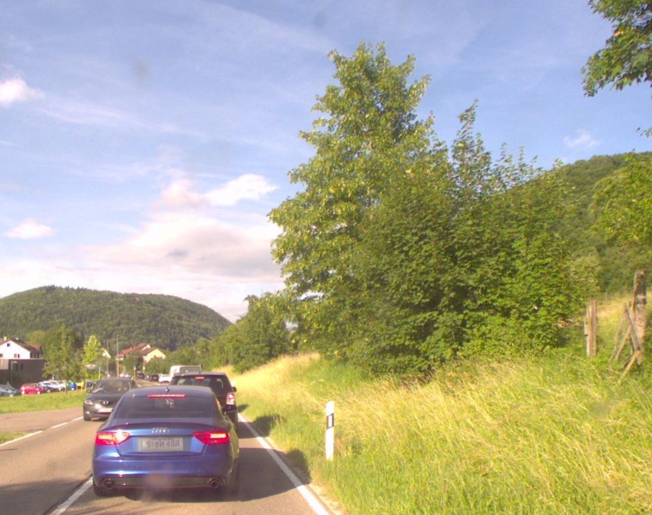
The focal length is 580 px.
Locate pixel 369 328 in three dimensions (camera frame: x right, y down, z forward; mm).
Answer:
(1222, 2154, 18095)

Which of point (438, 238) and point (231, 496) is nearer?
point (231, 496)

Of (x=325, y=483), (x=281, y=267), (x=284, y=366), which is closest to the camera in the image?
(x=325, y=483)

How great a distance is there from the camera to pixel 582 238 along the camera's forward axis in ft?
56.6

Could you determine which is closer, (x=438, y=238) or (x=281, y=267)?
(x=438, y=238)

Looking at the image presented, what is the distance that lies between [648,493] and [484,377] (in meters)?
7.90

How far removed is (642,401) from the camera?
26.2 ft

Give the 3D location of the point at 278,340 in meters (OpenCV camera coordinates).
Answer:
(-4.83, 8.02, 57.09)

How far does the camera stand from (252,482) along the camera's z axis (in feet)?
25.4

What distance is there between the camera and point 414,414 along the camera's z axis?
10075 millimetres

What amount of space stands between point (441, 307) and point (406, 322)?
1541 mm

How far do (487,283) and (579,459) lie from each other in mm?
10721

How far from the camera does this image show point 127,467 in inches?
232

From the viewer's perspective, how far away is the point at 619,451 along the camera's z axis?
21.5 feet

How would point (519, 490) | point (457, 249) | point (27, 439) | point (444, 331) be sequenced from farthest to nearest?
point (457, 249), point (444, 331), point (27, 439), point (519, 490)

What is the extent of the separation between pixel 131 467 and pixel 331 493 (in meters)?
2.57

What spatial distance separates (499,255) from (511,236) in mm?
1377

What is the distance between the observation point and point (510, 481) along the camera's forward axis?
6203mm

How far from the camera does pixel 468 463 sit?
7699 millimetres

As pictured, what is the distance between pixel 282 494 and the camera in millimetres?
6916

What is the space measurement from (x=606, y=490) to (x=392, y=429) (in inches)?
194

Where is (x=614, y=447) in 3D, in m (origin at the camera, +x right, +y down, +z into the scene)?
(2.96, 2.00, 6.58)

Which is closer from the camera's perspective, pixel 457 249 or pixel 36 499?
pixel 36 499
